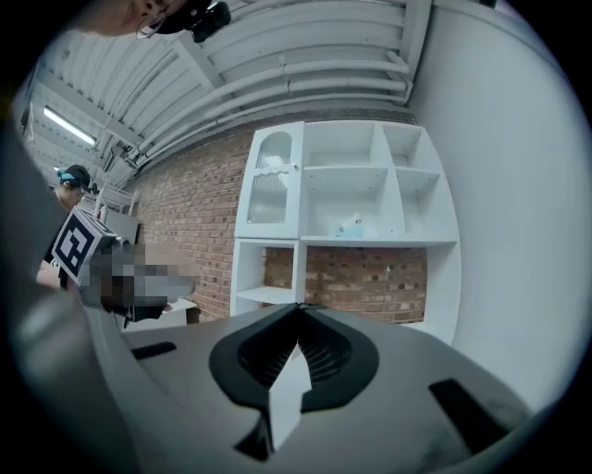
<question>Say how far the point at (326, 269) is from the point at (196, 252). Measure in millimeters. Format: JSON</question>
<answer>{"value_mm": 1044}</answer>
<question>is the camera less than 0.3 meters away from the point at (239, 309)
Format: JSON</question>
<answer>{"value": false}</answer>
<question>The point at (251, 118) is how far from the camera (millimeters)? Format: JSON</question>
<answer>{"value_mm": 1169}</answer>
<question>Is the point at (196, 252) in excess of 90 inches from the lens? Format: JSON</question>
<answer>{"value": false}</answer>
